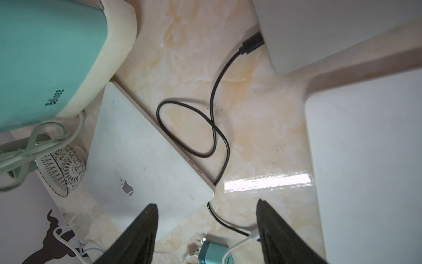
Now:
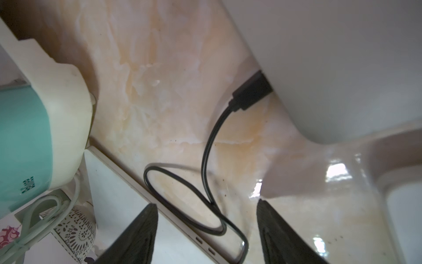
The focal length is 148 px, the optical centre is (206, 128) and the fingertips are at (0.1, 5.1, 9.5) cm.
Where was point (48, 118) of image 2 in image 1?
[105, 39]
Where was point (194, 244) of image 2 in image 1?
[188, 163]
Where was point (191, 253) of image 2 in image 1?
[183, 172]
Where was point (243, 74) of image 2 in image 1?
[249, 34]
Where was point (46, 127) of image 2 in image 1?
[101, 46]
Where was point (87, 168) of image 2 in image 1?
[103, 101]
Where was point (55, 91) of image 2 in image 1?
[117, 20]
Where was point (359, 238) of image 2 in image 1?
[293, 143]
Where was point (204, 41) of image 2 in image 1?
[231, 11]
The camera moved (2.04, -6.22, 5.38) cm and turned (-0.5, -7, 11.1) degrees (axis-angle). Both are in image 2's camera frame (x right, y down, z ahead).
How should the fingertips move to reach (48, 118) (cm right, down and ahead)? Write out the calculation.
In image 1: (105, 39)
Lens distortion: small
With the camera's turn undone = (105, 39) rotated by (0.5, 7, -11.1) degrees = (115, 62)
Disparity in x = 115 − 48 = 67 px
Pixels from centre = 115 − 206 = -91 px
Depth = (focal length × move right − pixels from centre × move ahead) ÷ disparity = (148 × 2.04 − (-91) × 5.38) ÷ 67 = (301.92 − (-489.58)) ÷ 67 = 791.5 ÷ 67 = 11.8 cm
Right of the camera = (x − centre x) × depth ÷ focal length = (48 − 206) × 11.8 ÷ 148 = -12.6 cm
Down from the camera = (y − centre y) × depth ÷ focal length = (118 − 128) × 11.8 ÷ 148 = -0.8 cm
Offset = (right, down, depth) − fingertips = (-12.6, -0.8, 11.8) − (0.1, 5.1, 9.5) = (-12.7, -5.9, 2.3) cm
Would closing now pinch that exact spot? no
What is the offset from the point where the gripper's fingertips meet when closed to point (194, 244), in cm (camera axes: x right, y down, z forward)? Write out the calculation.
In image 1: (188, 163)
Lens distortion: small
With the camera's turn undone = (188, 163) rotated by (0.5, 7, -11.1) degrees = (213, 163)
Disparity in y = 163 − 244 = -81 px
Pixels from centre = 163 − 128 = 35 px
Depth = (focal length × move down − pixels from centre × move ahead) ÷ disparity = (148 × (-6.22) − 35 × 5.38) ÷ (-81) = (-920.56 − 188.3) ÷ (-81) = -1108.86 ÷ (-81) = 13.7 cm
Right of the camera ≈ -1.1 cm
Down from the camera ≈ 10.1 cm
Offset = (right, down, depth) − fingertips = (-1.1, 10.1, 13.7) − (0.1, 5.1, 9.5) = (-1.2, 5.0, 4.2) cm
Would closing now pinch that exact spot? no
